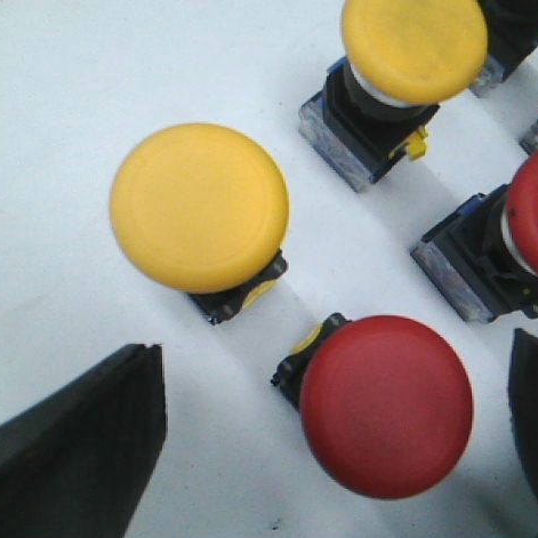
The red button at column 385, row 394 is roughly 3.8 cm across.
